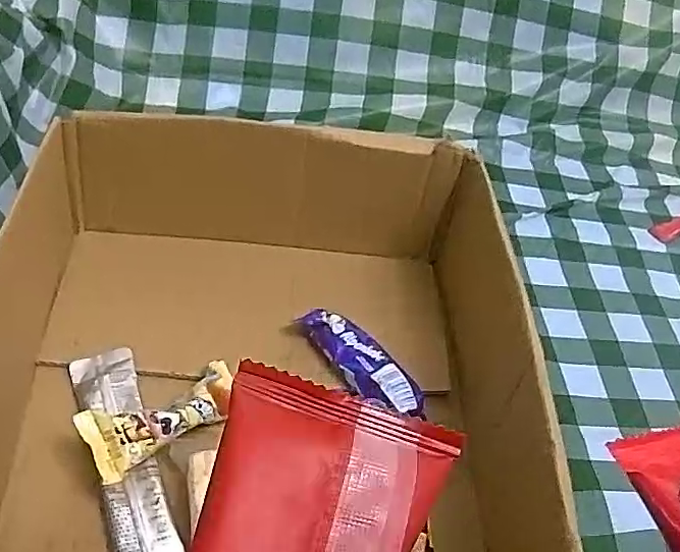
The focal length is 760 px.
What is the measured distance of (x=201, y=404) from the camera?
0.402 m

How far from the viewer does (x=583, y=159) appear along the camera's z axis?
74.6 cm

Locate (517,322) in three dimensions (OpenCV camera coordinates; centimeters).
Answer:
(9.3, 2.2, 39.2)

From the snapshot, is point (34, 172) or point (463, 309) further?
point (463, 309)

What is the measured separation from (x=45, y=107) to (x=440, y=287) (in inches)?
15.31

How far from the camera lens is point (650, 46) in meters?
0.761

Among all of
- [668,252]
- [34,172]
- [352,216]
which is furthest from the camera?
[668,252]

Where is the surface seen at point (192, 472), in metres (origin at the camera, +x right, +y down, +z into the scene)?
(-0.075, 0.099, 0.370)

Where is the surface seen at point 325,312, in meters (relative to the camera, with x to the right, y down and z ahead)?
(-0.009, 0.023, 0.482)

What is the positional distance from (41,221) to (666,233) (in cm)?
54.6

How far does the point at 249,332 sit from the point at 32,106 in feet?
1.062

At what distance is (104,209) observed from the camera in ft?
1.709

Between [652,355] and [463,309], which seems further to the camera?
[652,355]

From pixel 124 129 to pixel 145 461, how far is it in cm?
22.2

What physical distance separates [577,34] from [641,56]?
0.079m

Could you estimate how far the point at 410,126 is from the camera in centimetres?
72.5

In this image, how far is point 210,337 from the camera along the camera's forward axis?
476 mm

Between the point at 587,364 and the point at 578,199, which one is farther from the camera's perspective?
the point at 578,199

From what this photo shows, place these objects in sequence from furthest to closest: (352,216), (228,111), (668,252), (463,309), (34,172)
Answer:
1. (228,111)
2. (668,252)
3. (352,216)
4. (463,309)
5. (34,172)

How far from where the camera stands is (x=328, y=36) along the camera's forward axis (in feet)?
2.416

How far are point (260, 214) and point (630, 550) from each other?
33.3cm

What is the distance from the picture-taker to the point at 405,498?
149 millimetres

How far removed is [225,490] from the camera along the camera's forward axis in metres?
0.146
